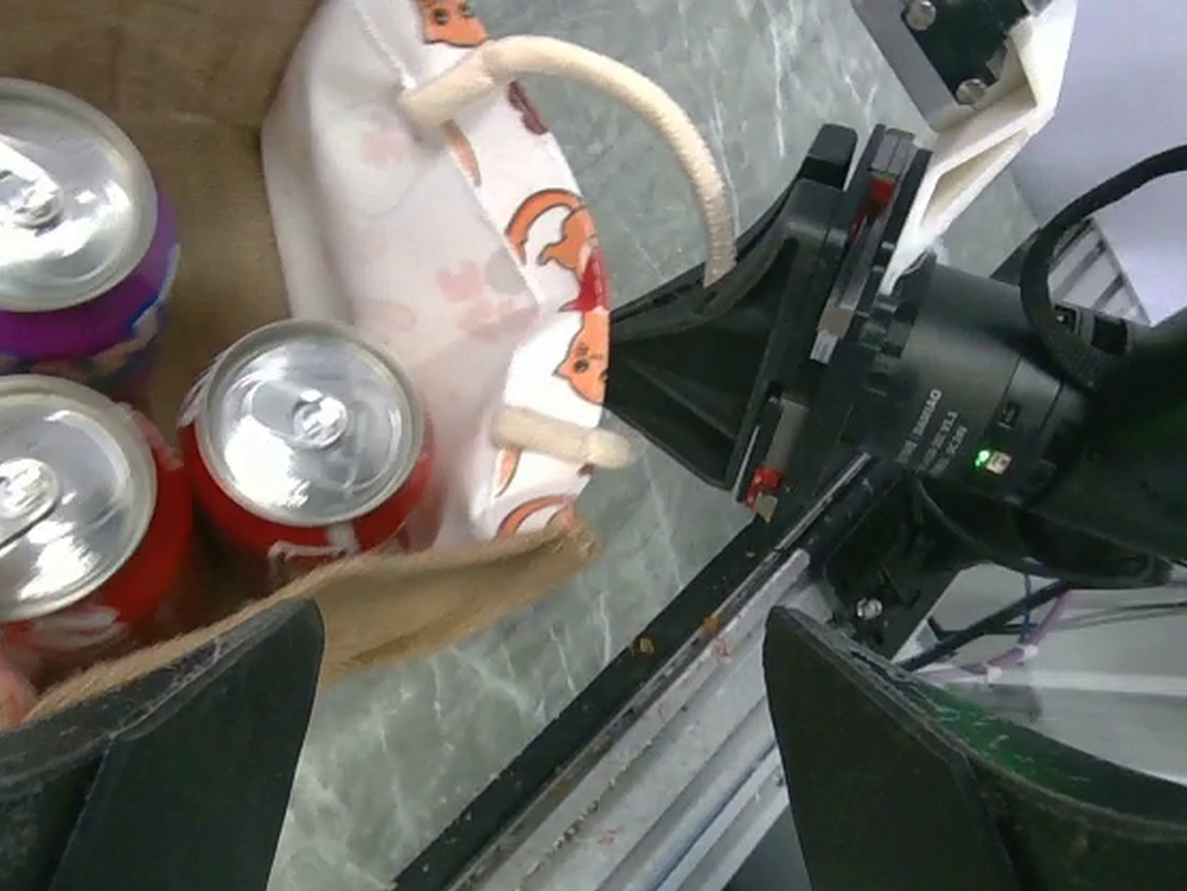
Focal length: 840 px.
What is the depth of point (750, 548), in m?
0.425
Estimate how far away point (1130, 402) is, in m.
0.200
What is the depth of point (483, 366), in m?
0.266
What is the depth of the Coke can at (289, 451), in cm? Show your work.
True size ≈ 5.9 cm
Opposite edges: (192, 481), (421, 411)
Size in the image = √((421 - 192)² + (481 - 411)²) = 239 px
Depth = focal length × true size / size in the image = 840 × 5.9 / 239 = 20.7 cm
